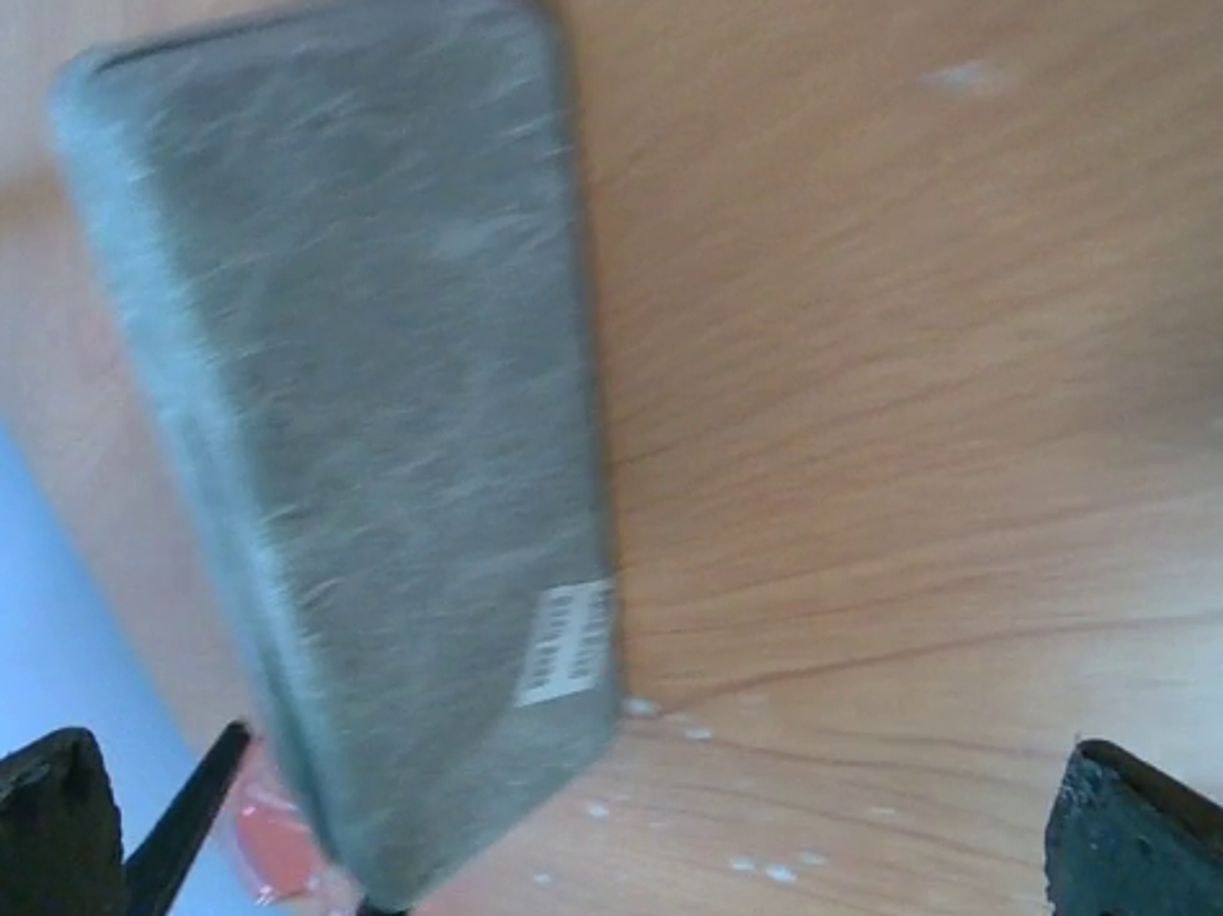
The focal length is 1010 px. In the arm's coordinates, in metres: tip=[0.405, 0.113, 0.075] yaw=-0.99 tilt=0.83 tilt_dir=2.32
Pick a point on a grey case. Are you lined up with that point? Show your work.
Grey case: at (328, 205)
Going straight down, the gripper lands at: (953, 476)
Offset right in the image ≈ -0.069 m
Offset up in the image ≈ 0.032 m
Image right, in the arm's axes = (cos(yaw), sin(yaw)) = (cos(-0.99), sin(-0.99)) = (0.549, -0.836)
Image up, in the arm's axes = (-sin(yaw), cos(yaw)) = (0.836, 0.549)
Move = offset right × image right + offset up × image up = -0.069 × (0.549, -0.836) + 0.032 × (0.836, 0.549) = (-0.011, 0.075) m
Target = tip + move = (0.405, 0.113) + (-0.011, 0.075) = (0.394, 0.188) m
Length of the move = √((-0.011)² + 0.075²) = 0.076 m
Lined up (within 0.02 m)? 0.076 ≥ 0.02, so no
